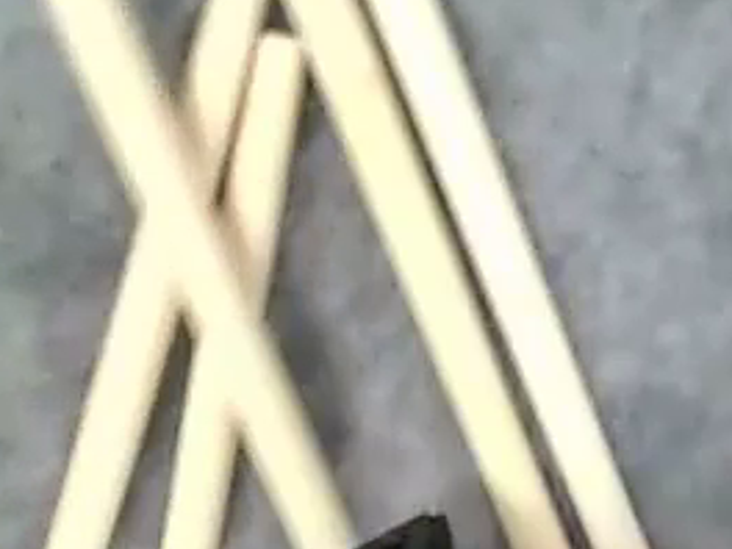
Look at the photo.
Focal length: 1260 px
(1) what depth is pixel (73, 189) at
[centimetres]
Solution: 13 centimetres
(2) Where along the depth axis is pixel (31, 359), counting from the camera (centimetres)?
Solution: 13 centimetres
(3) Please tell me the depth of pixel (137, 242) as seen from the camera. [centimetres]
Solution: 13 centimetres
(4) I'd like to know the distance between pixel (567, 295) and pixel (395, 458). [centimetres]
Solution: 3 centimetres
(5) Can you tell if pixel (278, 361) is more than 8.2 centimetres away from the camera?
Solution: yes
